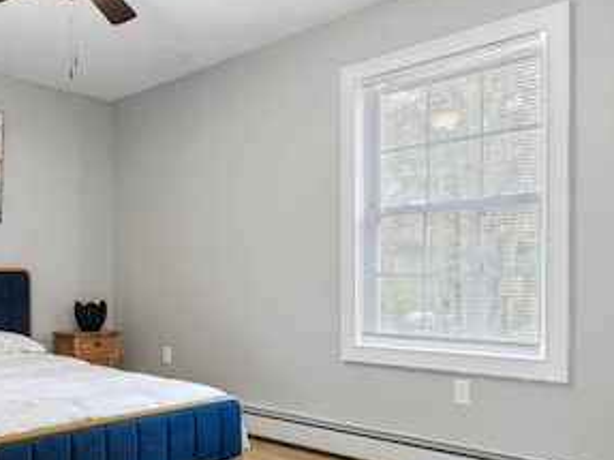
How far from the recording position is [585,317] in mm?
3142

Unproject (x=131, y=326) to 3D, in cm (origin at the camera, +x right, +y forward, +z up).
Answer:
(-149, 515, -81)

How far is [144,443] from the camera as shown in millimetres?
2655

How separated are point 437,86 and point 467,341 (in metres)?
1.40

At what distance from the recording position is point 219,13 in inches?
152

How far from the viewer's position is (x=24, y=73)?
462cm

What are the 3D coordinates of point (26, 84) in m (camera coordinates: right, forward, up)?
(-2.20, 4.78, 1.14)

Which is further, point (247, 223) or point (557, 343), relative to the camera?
point (247, 223)

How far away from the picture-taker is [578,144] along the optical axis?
10.5ft

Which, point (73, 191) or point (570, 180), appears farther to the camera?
point (73, 191)

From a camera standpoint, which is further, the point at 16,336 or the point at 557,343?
the point at 16,336

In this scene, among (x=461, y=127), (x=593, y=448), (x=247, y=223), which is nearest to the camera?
(x=593, y=448)

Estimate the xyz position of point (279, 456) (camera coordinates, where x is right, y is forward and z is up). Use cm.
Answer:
(-18, 383, -140)

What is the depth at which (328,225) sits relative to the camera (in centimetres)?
402

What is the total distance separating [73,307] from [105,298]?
353mm

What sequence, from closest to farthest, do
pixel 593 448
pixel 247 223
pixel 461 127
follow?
pixel 593 448
pixel 461 127
pixel 247 223

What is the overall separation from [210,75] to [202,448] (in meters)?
2.83

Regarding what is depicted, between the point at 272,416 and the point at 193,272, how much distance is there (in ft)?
4.11

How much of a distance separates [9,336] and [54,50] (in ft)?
6.49

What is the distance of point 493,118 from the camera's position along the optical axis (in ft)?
11.6

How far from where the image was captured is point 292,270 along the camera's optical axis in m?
4.18

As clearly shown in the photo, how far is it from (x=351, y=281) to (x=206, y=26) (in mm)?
1811

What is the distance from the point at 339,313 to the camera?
12.9ft
